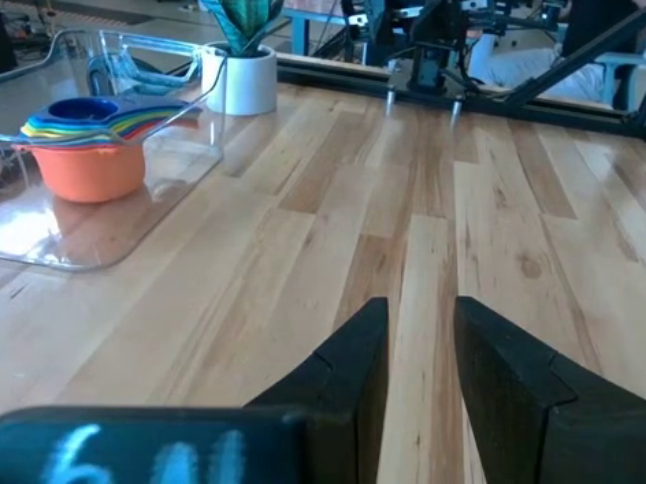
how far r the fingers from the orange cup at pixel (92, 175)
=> Estimated at 36.6 centimeters.
